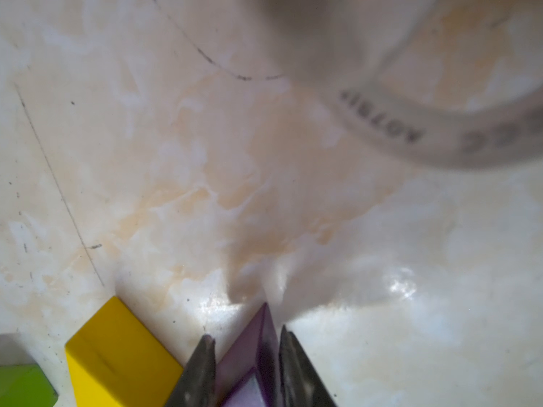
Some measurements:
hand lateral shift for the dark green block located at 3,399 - Left 0.14 m
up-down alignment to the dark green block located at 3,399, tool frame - Down 0.06 m
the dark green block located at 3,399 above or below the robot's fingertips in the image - Below
